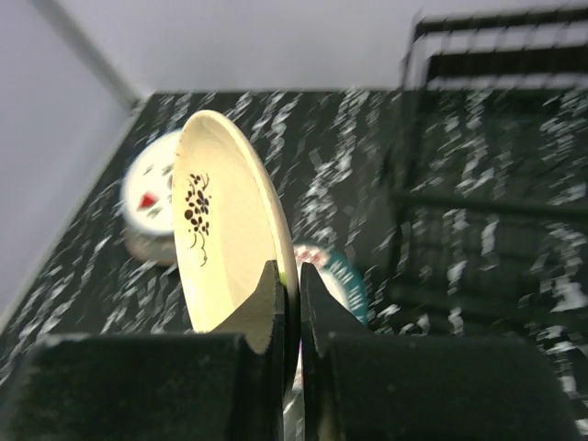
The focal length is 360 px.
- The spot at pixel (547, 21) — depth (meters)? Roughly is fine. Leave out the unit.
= 0.32
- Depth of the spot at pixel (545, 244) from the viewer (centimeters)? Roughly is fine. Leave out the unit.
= 46
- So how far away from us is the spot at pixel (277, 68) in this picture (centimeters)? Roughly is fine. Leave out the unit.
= 71
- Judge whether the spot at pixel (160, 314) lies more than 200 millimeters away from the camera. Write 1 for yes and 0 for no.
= 1
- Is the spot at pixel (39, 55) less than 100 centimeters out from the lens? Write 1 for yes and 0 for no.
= 1
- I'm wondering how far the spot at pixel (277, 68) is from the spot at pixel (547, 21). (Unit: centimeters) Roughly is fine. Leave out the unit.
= 49
